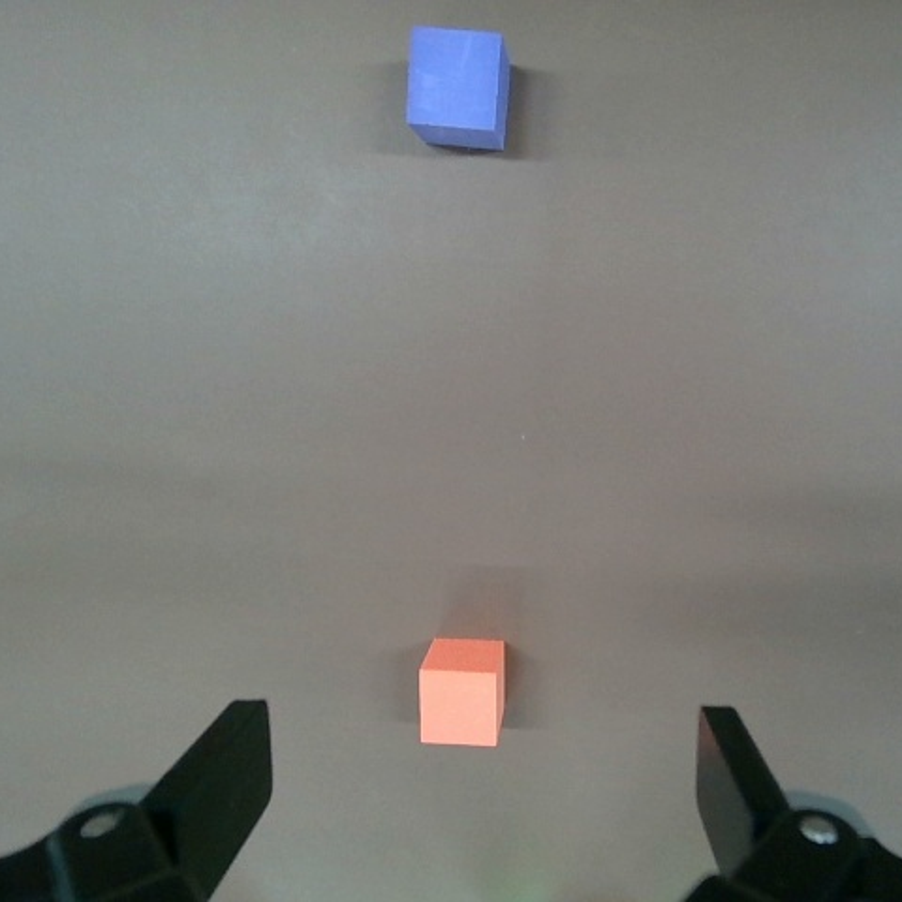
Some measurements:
Were the blue block seen at 455,66 moved across to the gripper's other side, would it appear right of the gripper in the image? Yes
Reading the image from its top edge downward, does the orange block seen at 461,668 come before the blue block seen at 455,66? No
